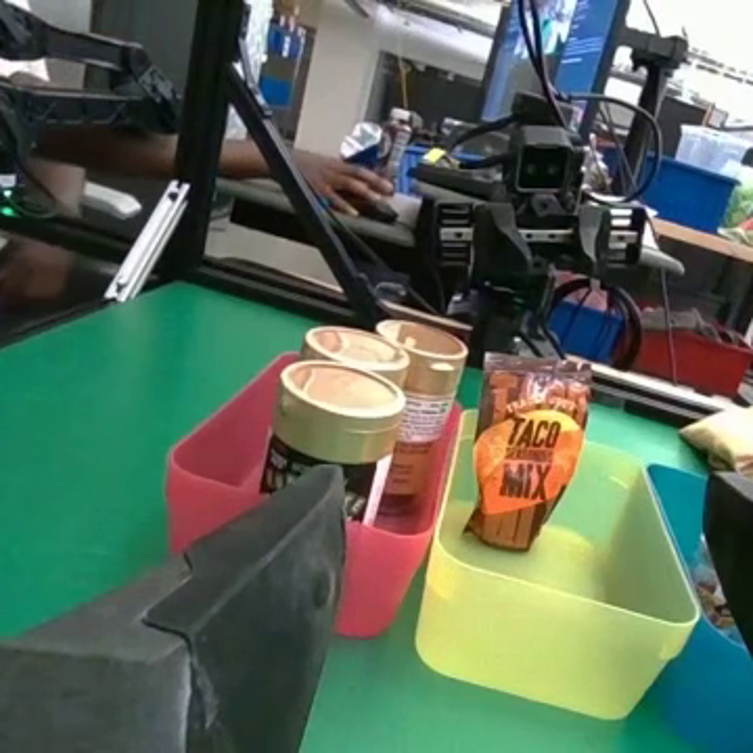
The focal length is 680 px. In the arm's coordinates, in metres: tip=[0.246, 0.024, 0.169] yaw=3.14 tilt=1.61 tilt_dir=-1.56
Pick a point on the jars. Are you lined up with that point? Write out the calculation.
Jars: at (339, 427)
Where the gripper would land if lowered straight down: below the picture
Gap right in the picture ≈ -0.046 m
Gap up in the picture ≈ 0.165 m
Picture right, in the arm's axes = (cos(yaw), sin(yaw)) = (cos(3.14), sin(3.14)) = (-1.000, 0.002)
Picture up, in the arm's axes = (-sin(yaw), cos(yaw)) = (-0.002, -1.000)
Move = gap right · picture right + gap up · picture up = -0.046 · (-1.000, 0.002) + 0.165 · (-0.002, -1.000) = (0.046, -0.165) m
Target = tip + move = (0.246, 0.024) + (0.046, -0.165) = (0.292, -0.141) m
Length of the move = √(0.046² + (-0.165)²) = 0.171 m
Lined up (within 0.02 m)? 0.171 ≥ 0.02, so no
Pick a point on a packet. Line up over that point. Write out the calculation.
Packet: at (528, 480)
Where the gripper would land if lowered straight down: below the picture
Gap right in the picture ≈ 0.059 m
Gap up in the picture ≈ 0.260 m
Picture right, in the arm's axes = (cos(yaw), sin(yaw)) = (cos(3.14), sin(3.14)) = (-1.000, 0.002)
Picture up, in the arm's axes = (-sin(yaw), cos(yaw)) = (-0.002, -1.000)
Move = gap right · picture right + gap up · picture up = 0.059 · (-1.000, 0.002) + 0.260 · (-0.002, -1.000) = (-0.060, -0.260) m
Target = tip + move = (0.246, 0.024) + (-0.060, -0.260) = (0.186, -0.236) m
Length of the move = √((-0.060)² + (-0.260)²) = 0.267 m
Lined up to begin with (within 0.02 m)? 0.267 ≥ 0.02, so no
